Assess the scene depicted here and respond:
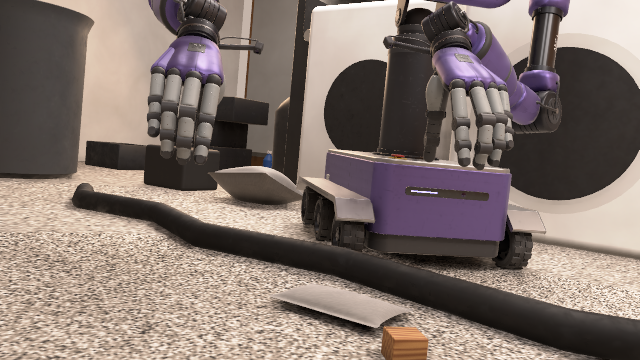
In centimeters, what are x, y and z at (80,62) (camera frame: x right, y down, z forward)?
(-125.4, -61.5, 281.9)

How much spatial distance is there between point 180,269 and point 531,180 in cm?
140.9

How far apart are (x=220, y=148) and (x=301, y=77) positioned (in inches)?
44.01

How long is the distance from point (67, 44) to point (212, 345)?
7.956ft

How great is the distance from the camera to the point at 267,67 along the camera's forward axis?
519.4 cm

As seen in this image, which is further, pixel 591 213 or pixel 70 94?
pixel 70 94

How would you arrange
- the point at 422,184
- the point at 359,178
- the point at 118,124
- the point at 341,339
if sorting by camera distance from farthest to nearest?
the point at 118,124, the point at 359,178, the point at 422,184, the point at 341,339

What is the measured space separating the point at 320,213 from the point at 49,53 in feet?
5.885

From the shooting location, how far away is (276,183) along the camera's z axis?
7.690ft

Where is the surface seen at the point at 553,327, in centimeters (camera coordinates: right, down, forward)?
(36.9, 23.3, 85.0)

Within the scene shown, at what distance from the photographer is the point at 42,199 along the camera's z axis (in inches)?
78.88

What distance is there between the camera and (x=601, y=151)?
1889mm

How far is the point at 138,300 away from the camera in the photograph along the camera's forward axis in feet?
3.001

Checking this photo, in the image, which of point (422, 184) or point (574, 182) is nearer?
point (422, 184)

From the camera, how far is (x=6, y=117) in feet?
8.333

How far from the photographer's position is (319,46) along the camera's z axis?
8.854 ft

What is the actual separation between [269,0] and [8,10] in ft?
9.847

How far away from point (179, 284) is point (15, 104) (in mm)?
1996

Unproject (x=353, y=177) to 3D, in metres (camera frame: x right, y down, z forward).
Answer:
(0.096, -0.007, 1.535)

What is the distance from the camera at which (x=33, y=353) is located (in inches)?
26.31

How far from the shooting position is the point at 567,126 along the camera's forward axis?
195.0cm

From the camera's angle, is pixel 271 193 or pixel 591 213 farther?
pixel 271 193

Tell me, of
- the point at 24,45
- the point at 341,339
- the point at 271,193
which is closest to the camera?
the point at 341,339
